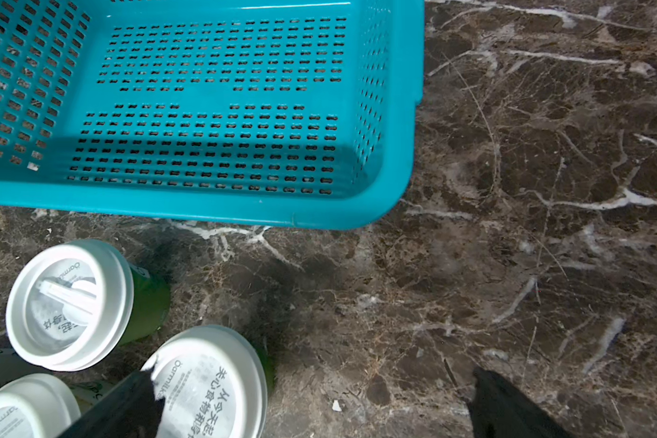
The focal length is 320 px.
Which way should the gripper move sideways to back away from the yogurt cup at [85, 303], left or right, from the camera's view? Right
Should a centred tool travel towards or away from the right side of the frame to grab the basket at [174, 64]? Away from
